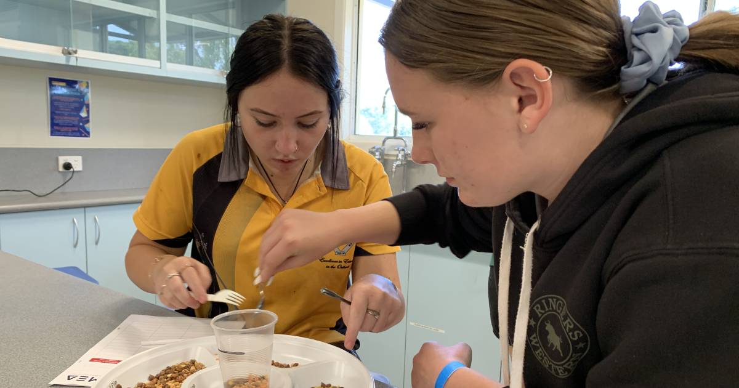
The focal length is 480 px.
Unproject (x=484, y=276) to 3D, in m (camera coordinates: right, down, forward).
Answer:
(0.50, 0.36, 2.09)

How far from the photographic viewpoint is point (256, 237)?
1.25m

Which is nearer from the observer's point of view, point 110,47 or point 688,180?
point 688,180

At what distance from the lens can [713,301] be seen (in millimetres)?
407

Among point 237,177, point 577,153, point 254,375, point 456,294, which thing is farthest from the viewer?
point 456,294

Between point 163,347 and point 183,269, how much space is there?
191 mm

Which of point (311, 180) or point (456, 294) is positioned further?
point (456, 294)

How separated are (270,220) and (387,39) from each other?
2.34 feet

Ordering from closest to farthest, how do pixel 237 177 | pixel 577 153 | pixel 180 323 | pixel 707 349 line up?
pixel 707 349, pixel 577 153, pixel 180 323, pixel 237 177

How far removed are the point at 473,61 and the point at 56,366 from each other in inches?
34.0

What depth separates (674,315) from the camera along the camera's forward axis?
42 centimetres

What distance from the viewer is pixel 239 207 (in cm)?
126

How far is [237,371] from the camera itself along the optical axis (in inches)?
28.8

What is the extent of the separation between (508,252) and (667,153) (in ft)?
1.11

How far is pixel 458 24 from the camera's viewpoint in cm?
59

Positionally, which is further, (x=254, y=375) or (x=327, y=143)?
(x=327, y=143)

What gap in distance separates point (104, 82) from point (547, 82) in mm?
3020

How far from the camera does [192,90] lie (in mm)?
3402

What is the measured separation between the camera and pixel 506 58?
1.90ft

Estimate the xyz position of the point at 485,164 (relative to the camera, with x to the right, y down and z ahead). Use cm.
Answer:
(15, -4, 64)

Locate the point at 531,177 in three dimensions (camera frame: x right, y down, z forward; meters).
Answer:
(0.22, -0.02, 0.64)

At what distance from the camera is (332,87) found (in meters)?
1.18

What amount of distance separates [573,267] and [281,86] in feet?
2.49
